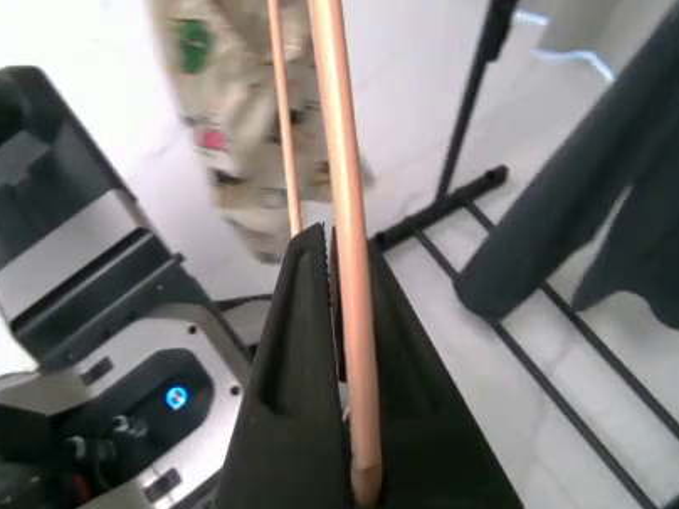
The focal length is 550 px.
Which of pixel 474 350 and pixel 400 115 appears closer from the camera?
pixel 474 350

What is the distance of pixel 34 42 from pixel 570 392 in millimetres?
1652

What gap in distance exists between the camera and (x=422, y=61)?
4.875 feet

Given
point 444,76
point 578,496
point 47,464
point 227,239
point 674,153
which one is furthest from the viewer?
point 444,76

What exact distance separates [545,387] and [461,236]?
0.362 m

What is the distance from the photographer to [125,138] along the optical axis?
52.61 inches

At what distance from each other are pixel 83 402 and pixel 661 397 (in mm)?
1080

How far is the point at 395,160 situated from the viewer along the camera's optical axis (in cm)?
134.3

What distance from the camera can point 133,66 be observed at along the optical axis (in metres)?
1.447

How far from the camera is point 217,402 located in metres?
0.396

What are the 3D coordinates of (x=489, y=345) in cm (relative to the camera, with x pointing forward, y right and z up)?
(113.0, 30.3, -18.5)

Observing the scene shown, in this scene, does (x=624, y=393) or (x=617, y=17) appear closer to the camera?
(x=624, y=393)

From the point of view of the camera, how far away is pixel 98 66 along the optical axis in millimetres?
1448

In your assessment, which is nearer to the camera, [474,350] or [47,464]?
[47,464]

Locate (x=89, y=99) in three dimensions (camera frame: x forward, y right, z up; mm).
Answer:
(1395, -672, 418)

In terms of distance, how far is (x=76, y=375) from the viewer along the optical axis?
0.409 m

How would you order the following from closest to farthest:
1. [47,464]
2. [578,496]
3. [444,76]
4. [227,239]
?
1. [47,464]
2. [578,496]
3. [227,239]
4. [444,76]

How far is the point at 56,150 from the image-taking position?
48.5 cm

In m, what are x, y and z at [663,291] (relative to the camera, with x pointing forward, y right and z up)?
(0.765, 0.433, -0.050)

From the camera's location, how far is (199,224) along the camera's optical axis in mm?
1229

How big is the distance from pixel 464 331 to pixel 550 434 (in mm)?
245

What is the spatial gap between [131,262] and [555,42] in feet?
4.577

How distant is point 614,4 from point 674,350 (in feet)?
2.714
